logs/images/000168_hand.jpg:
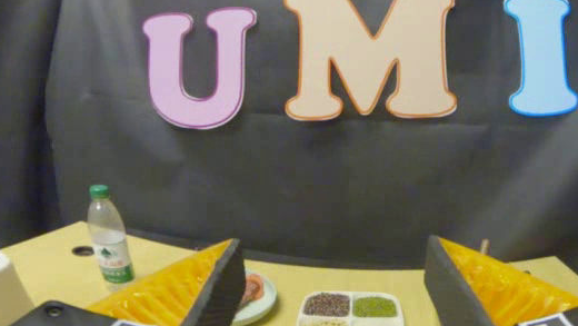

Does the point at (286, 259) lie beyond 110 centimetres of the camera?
no

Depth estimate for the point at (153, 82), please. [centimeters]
81.8

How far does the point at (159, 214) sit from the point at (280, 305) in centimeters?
45.3

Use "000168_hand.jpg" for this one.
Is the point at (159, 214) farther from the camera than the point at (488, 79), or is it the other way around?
point at (159, 214)

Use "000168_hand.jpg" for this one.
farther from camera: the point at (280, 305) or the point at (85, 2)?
point at (85, 2)

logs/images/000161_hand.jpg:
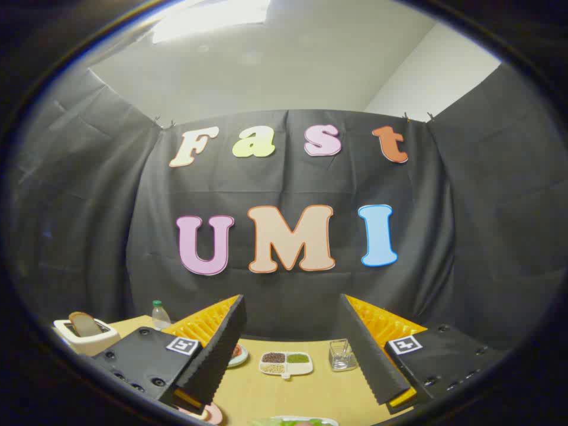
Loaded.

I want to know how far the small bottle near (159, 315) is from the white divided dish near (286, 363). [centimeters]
44.1

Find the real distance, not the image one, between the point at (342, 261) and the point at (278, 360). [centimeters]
50.3

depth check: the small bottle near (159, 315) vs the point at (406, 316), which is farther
point at (406, 316)

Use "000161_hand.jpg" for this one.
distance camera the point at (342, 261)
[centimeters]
73.6

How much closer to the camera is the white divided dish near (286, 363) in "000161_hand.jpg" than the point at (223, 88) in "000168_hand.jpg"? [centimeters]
34.5

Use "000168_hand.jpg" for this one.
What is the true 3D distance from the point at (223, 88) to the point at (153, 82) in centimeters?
19.9

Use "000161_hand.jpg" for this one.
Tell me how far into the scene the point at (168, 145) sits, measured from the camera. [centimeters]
100.1

